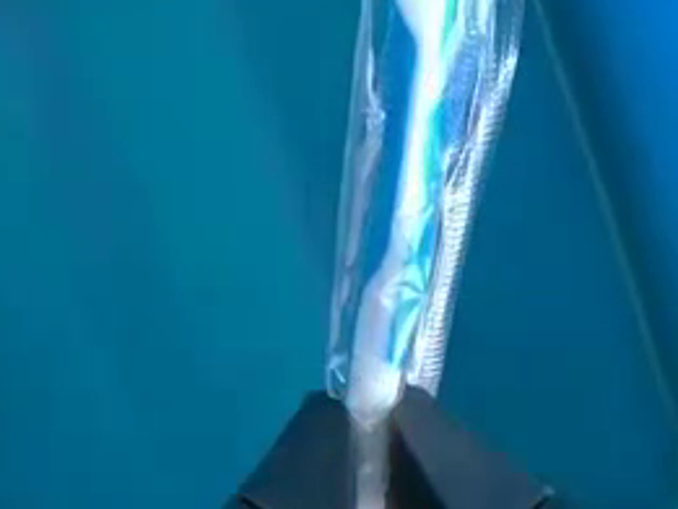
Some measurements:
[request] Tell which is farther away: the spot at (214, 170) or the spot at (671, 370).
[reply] The spot at (671, 370)
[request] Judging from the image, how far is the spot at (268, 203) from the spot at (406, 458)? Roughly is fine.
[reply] 100 millimetres
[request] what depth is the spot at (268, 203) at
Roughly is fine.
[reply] 177 millimetres
